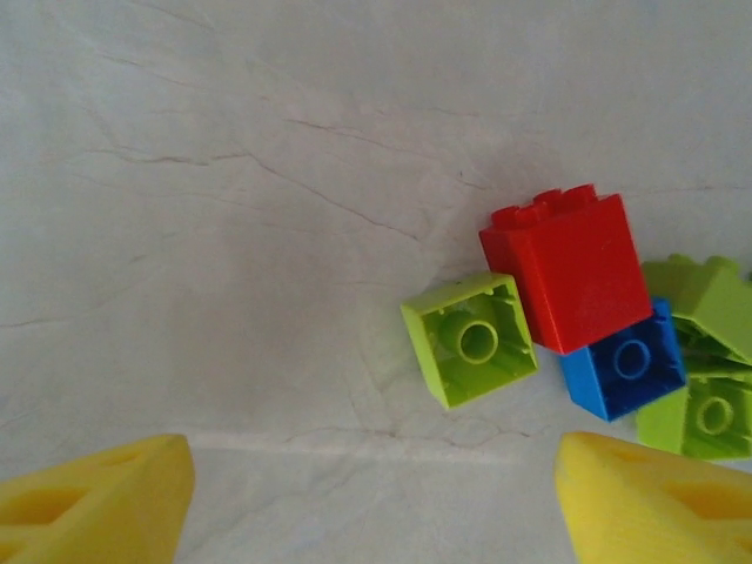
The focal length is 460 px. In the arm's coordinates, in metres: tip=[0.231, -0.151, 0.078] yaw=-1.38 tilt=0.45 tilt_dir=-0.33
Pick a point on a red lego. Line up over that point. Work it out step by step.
Red lego: at (565, 246)
Where the gripper would land: (329, 378)
Offset right in the picture ≈ 0.061 m
Offset up in the picture ≈ 0.042 m
Picture right, in the arm's axes = (cos(yaw), sin(yaw)) = (cos(-1.38), sin(-1.38)) = (0.190, -0.982)
Picture up, in the arm's axes = (-sin(yaw), cos(yaw)) = (0.982, 0.190)
Move = offset right * picture right + offset up * picture up = 0.061 * (0.190, -0.982) + 0.042 * (0.982, 0.190) = (0.053, -0.052) m
Goal = tip + move = (0.231, -0.151) + (0.053, -0.052) = (0.284, -0.203) m
Distance to move = sqrt(0.053^2 + (-0.052)^2) = 0.074 m
Lined up before moving (within 0.02 m)? 0.074 >= 0.02, so no
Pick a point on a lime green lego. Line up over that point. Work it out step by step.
Lime green lego: at (709, 296)
Where the gripper would land: (329, 378)
Offset right in the picture ≈ 0.112 m
Offset up in the picture ≈ 0.026 m
Picture right, in the arm's axes = (cos(yaw), sin(yaw)) = (cos(-1.38), sin(-1.38)) = (0.190, -0.982)
Picture up, in the arm's axes = (-sin(yaw), cos(yaw)) = (0.982, 0.190)
Move = offset right * picture right + offset up * picture up = 0.112 * (0.190, -0.982) + 0.026 * (0.982, 0.190) = (0.047, -0.105) m
Goal = tip + move = (0.231, -0.151) + (0.047, -0.105) = (0.278, -0.256) m
Distance to move = sqrt(0.047^2 + (-0.105)^2) = 0.115 m
Lined up before moving (within 0.02 m)? 0.115 >= 0.02, so no
